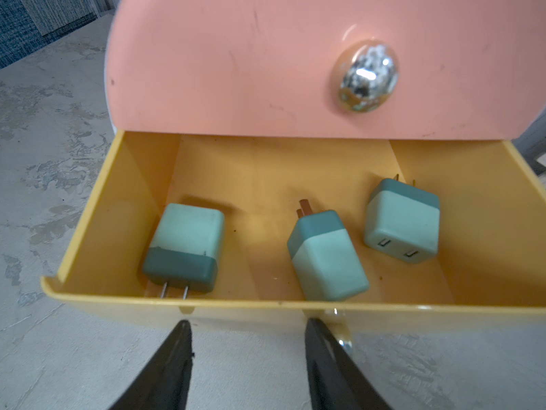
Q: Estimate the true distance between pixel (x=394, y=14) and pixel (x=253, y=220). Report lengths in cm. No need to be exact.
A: 13
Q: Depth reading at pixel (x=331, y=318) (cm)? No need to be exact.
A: 10
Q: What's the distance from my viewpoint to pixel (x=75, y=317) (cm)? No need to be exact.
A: 21
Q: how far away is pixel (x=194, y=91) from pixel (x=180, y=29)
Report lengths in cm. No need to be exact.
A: 2
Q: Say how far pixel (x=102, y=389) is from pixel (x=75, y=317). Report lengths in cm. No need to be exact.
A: 7
